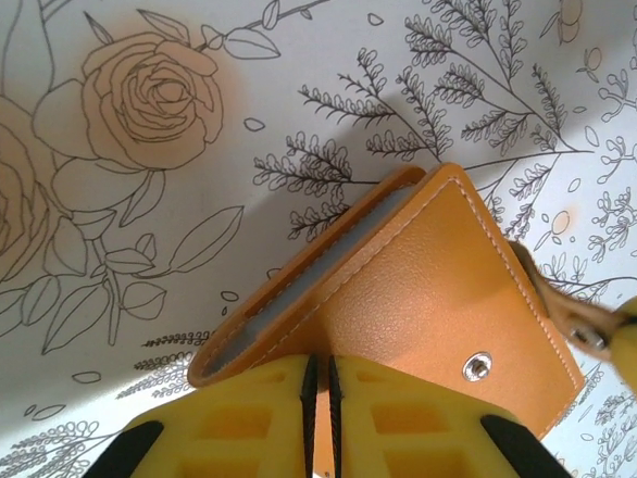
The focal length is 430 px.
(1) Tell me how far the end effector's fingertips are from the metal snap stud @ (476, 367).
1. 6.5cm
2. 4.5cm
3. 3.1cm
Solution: 2
